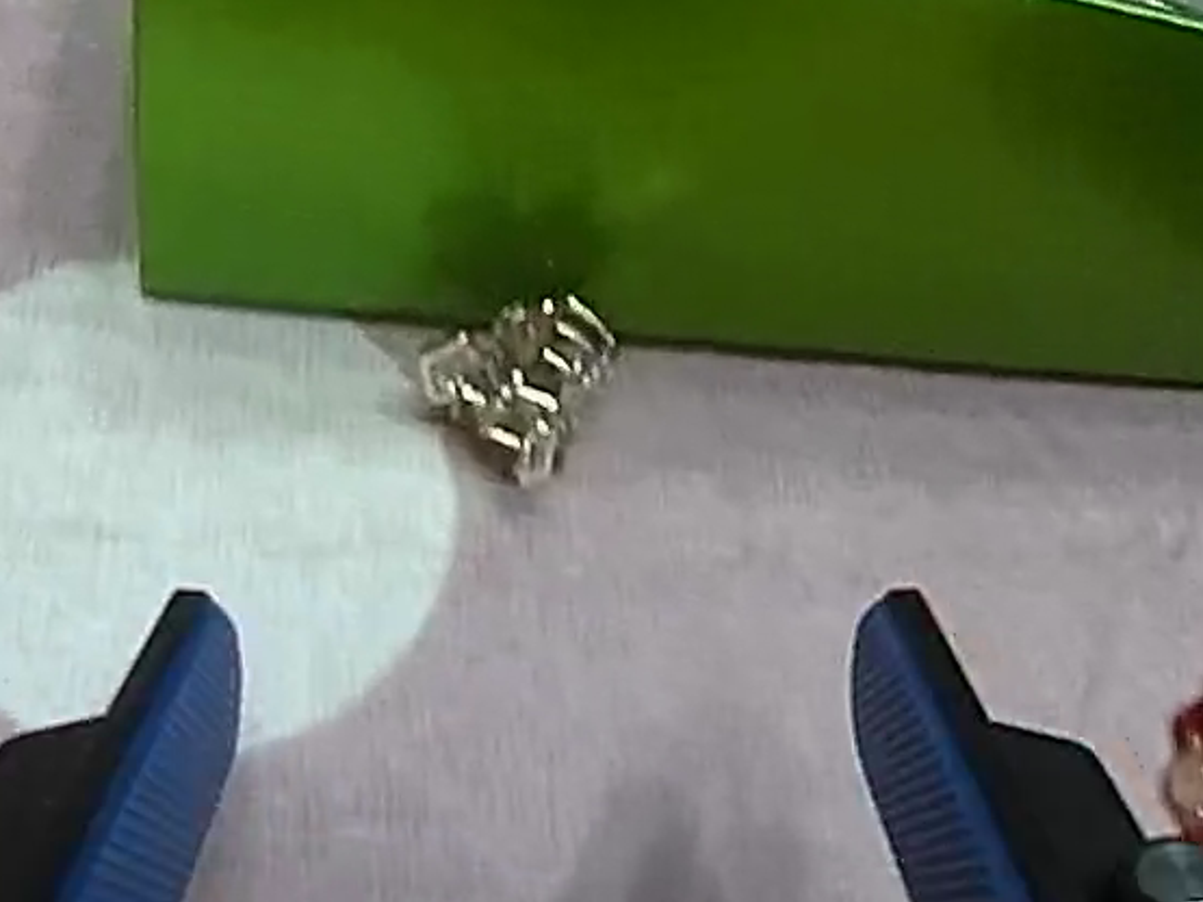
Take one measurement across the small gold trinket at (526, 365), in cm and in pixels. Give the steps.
Actual size ≈ 2.3 cm
Edges: (468, 435), (580, 300)
Size in the image = sqrt((580 - 468)^2 + (435 - 300)^2) = 175 px
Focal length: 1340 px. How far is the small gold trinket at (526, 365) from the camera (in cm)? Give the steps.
Distance from the camera = focal length * actual size / size in the image = 1340 * 2.3 / 175 = 17.6 cm
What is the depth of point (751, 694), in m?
0.159
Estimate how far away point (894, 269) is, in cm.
17.5
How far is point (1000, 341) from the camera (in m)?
0.191
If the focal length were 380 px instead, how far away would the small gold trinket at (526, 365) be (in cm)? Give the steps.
Distance from the camera = focal length * actual size / size in the image = 380 * 2.3 / 175 = 5.0 cm
